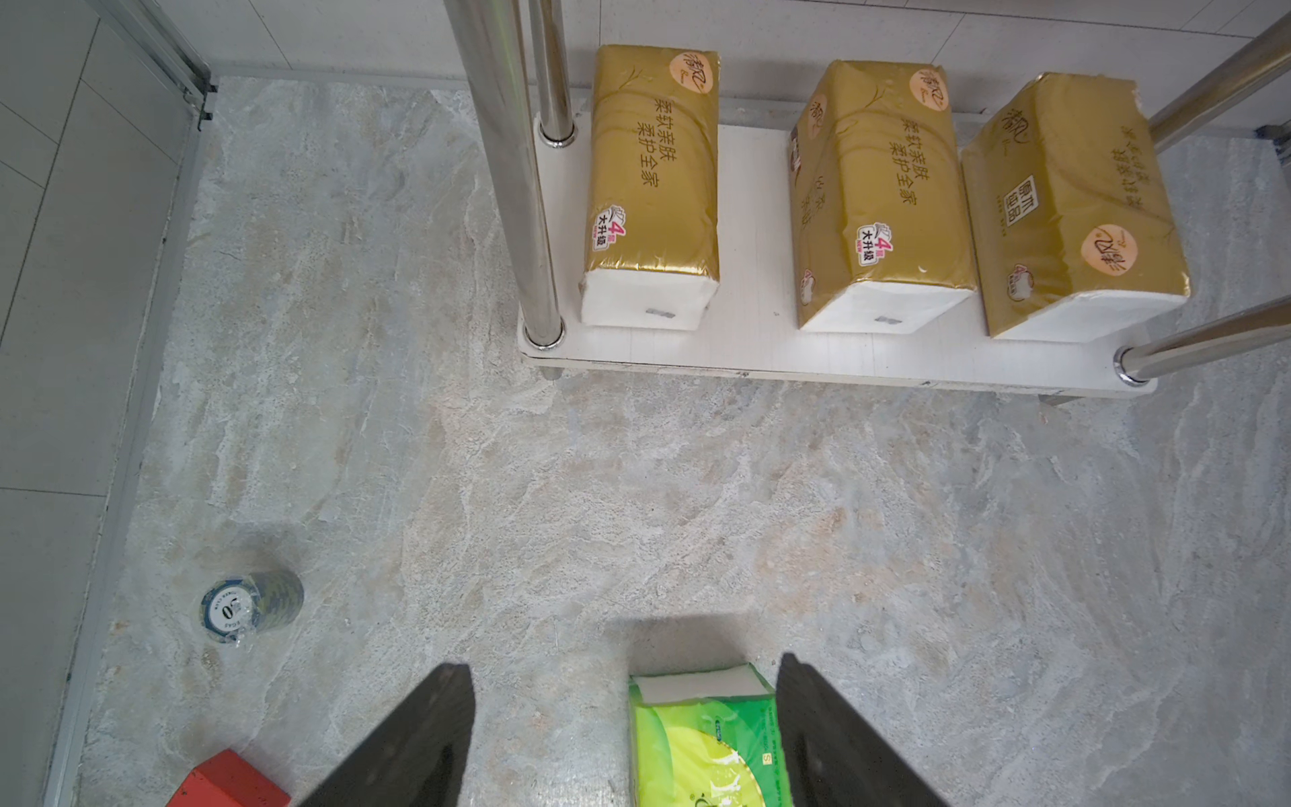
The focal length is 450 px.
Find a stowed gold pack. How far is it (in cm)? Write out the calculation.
Location: (652, 211)
Opposite edges: (590, 184), (716, 191)
Apparent size = sqrt((716 - 590)**2 + (191 - 184)**2) = 126 px
Physical size ~ 7.5 cm
Distance from the camera = focal length * physical size / apparent size = 450 * 7.5 / 126 = 26.8 cm
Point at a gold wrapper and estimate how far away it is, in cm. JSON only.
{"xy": [1069, 206], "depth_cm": 28.5}
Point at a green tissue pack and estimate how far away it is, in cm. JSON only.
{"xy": [706, 727], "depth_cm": 27.7}
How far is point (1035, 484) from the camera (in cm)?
39.1
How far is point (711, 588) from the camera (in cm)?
35.5
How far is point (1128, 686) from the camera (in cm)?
36.4
